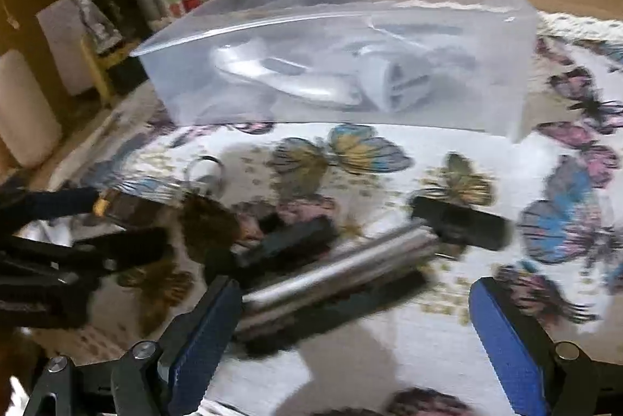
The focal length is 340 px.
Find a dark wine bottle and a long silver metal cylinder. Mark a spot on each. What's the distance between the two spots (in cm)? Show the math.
Dark wine bottle: at (98, 10), depth ~ 24.0 cm
Long silver metal cylinder: at (397, 251), depth ~ 12.7 cm
Gap in the image plane ~ 36.7 cm
Depth gap = 24.0 - 12.7 = 11.3 cm
Straight-line distance = sqrt(gap in the image plane**2 + depth gap**2) = sqrt(36.7**2 + 11.3**2) = 38.4 cm
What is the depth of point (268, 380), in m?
0.11
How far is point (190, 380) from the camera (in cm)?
6.5
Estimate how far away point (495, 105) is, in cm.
16.4
